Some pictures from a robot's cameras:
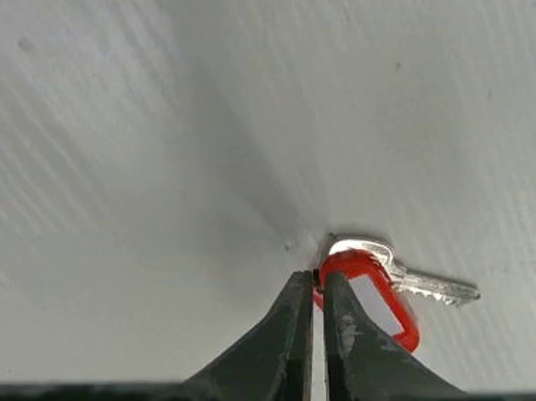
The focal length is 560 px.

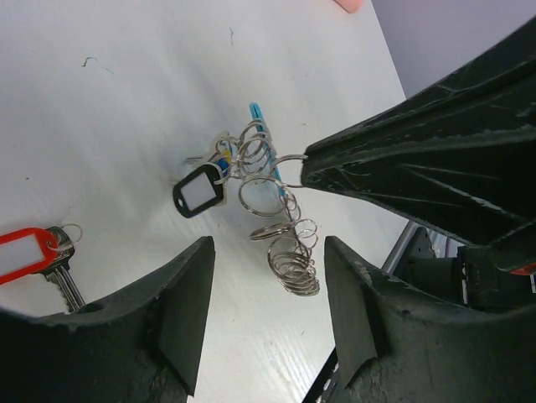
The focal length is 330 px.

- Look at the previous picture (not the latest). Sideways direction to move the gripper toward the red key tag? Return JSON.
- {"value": "right"}
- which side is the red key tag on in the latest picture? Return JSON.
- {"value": "left"}
